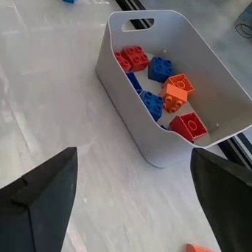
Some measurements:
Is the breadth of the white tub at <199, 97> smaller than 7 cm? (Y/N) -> N.
